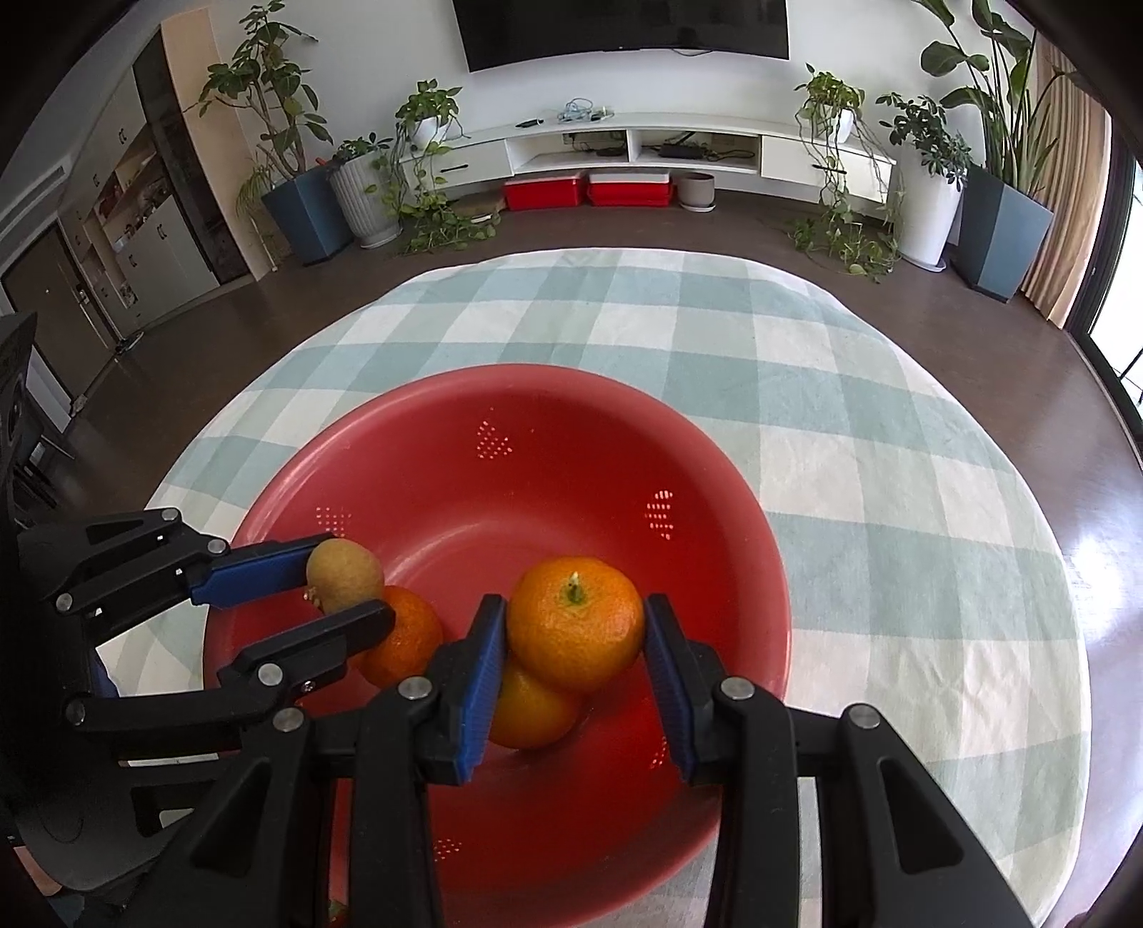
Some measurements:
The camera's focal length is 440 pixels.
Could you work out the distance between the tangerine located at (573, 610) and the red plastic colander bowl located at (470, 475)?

10.2 centimetres

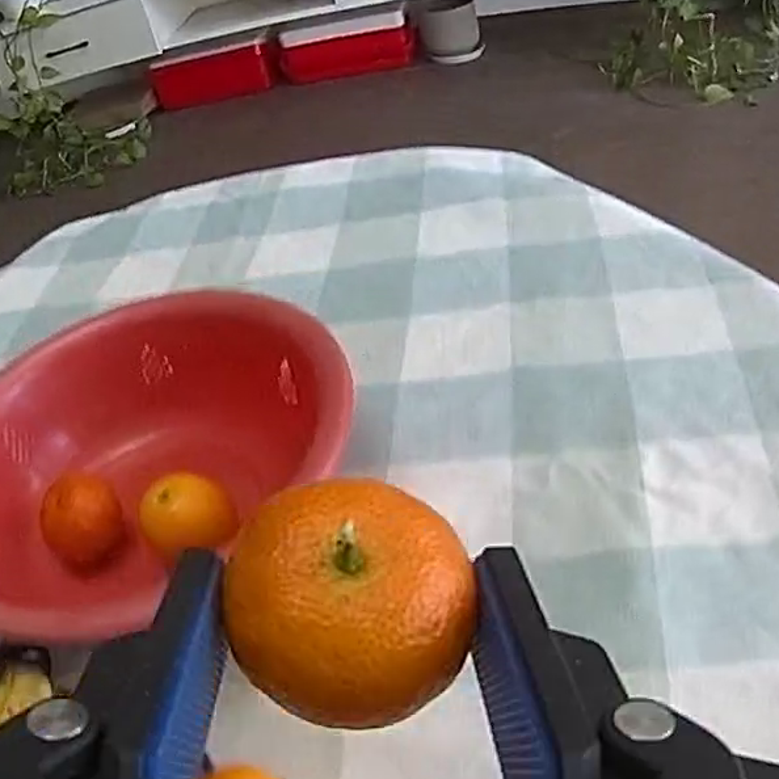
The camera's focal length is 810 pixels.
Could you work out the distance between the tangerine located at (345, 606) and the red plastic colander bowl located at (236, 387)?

27.7 centimetres

